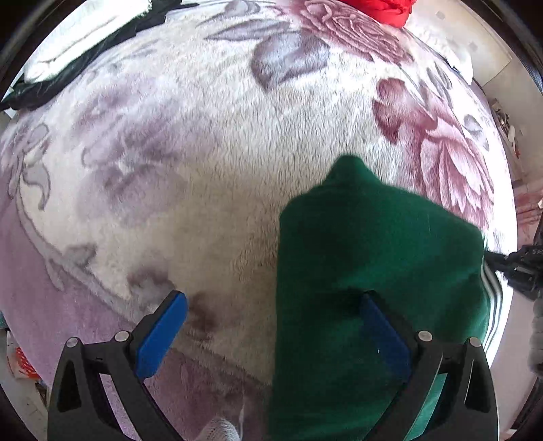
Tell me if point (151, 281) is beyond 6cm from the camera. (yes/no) Yes
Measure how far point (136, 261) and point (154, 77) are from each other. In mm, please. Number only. 226
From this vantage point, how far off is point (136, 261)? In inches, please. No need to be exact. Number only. 6
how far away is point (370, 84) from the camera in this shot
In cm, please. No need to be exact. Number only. 25
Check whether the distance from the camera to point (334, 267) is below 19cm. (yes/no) Yes
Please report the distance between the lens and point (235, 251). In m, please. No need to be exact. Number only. 0.17
